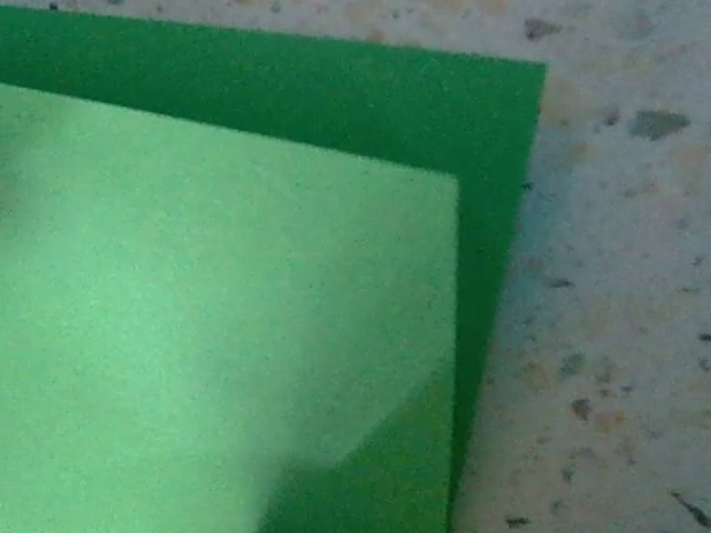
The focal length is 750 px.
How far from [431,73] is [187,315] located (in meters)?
0.036

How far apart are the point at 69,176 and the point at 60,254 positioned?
11 mm

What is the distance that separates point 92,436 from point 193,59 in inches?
2.00

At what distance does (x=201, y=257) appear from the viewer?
0.077 m

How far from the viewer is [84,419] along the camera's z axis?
0.307 feet

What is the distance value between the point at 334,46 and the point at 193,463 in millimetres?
50

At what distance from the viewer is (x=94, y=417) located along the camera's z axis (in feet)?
0.304

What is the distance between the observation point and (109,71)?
0.253 ft

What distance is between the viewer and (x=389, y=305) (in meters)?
0.070

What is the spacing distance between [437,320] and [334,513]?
0.026m

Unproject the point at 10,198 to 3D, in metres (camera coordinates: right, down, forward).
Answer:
(-0.040, -0.008, 0.084)

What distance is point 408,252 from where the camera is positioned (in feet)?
0.223

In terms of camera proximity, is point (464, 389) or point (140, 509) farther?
point (140, 509)

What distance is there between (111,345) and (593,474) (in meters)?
0.054

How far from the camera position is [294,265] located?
2.87 inches

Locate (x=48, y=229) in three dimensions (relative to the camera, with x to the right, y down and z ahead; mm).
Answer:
(-36, -4, 84)

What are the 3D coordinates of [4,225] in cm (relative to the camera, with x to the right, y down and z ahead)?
(-4.2, -0.5, 8.6)

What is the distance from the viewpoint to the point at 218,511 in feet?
0.287

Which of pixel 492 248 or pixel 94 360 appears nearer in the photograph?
pixel 492 248

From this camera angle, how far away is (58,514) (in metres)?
0.102

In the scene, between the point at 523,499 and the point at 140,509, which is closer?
the point at 523,499
